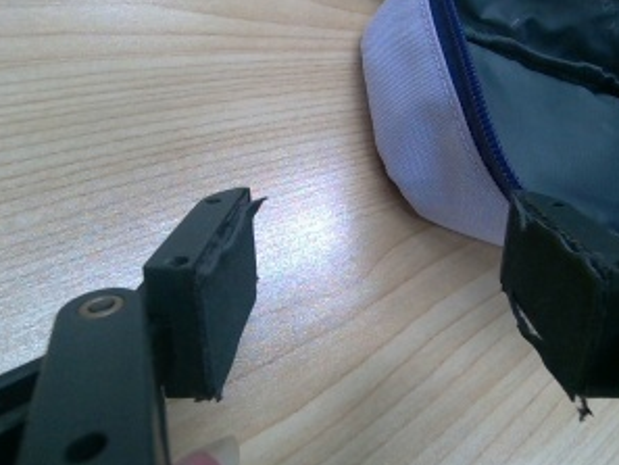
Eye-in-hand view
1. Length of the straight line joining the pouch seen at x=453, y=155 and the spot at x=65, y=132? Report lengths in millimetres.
106 mm
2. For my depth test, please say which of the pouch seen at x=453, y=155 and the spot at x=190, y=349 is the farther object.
The pouch seen at x=453, y=155
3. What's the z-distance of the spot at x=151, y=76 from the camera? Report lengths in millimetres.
143 mm
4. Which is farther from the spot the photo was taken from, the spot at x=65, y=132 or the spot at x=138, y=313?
The spot at x=65, y=132
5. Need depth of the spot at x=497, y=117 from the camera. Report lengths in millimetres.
171 mm
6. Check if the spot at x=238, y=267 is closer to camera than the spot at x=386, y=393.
Yes
